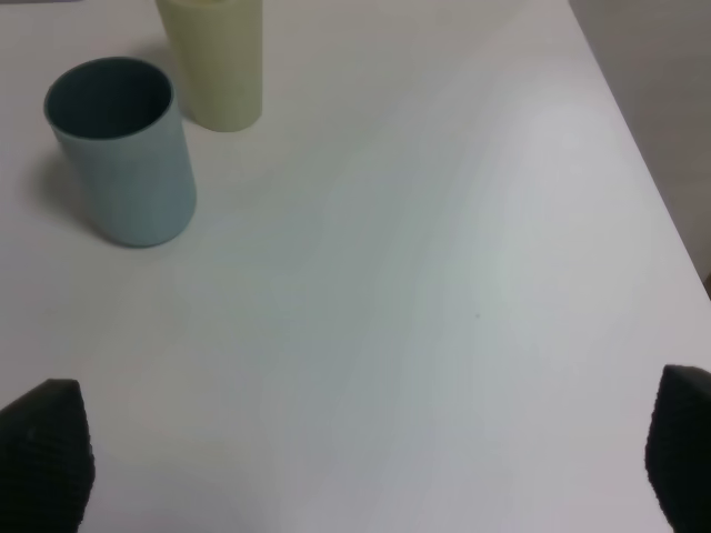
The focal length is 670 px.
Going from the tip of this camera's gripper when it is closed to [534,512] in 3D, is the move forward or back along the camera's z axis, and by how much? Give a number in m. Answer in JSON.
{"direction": "forward", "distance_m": 0.221}

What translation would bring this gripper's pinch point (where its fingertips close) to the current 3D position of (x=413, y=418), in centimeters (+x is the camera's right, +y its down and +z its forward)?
(2.9, 5.0, 24.9)

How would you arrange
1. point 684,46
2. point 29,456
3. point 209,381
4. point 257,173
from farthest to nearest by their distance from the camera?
point 684,46
point 257,173
point 209,381
point 29,456

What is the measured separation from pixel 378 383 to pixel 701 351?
19.3 cm

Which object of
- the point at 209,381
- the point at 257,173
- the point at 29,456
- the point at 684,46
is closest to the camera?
the point at 29,456

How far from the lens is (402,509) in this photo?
339 millimetres

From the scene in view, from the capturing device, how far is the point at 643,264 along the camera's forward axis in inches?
17.16

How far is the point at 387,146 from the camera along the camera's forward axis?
0.49 m

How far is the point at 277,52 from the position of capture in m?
0.55

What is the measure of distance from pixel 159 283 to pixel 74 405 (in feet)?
1.02

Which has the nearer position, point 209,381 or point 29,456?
point 29,456

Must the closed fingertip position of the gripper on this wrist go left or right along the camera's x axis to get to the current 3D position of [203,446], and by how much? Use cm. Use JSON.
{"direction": "left", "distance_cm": 8.3}

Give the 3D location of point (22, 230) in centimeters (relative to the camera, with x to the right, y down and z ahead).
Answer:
(-21.3, -2.6, 43.6)

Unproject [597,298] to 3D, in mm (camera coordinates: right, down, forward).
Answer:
(152, 17, 419)

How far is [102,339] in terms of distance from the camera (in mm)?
391

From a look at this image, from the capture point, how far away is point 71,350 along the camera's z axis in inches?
15.22

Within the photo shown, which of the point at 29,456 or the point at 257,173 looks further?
the point at 257,173

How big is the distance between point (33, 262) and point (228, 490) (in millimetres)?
196

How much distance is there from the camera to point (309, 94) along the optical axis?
0.52 meters

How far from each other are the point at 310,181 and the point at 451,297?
5.21 inches

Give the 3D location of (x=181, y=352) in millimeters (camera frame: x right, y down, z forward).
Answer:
(-99, 47, 388)

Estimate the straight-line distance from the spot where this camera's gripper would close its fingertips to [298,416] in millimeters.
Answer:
254

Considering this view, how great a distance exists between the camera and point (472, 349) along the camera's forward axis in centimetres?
39.5

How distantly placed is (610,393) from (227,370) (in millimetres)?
217

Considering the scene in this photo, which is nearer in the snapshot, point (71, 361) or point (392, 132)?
point (71, 361)

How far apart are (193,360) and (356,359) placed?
93 mm

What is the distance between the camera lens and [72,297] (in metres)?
0.41
